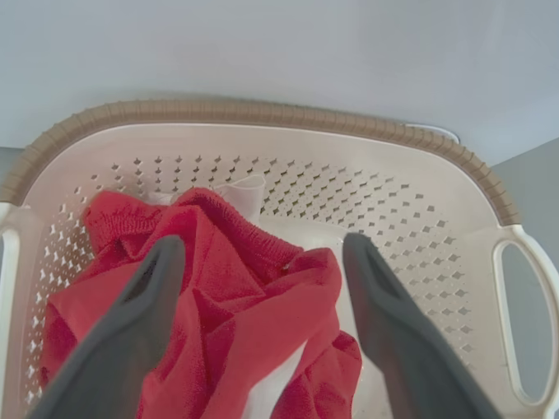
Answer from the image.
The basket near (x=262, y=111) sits 23.9 cm from the camera.
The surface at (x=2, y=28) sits 17.8 cm from the camera.
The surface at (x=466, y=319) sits 24.3 cm from the camera.
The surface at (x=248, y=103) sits 24.9 cm from the camera.
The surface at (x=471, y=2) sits 17.6 cm from the camera.
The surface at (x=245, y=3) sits 17.2 cm from the camera.
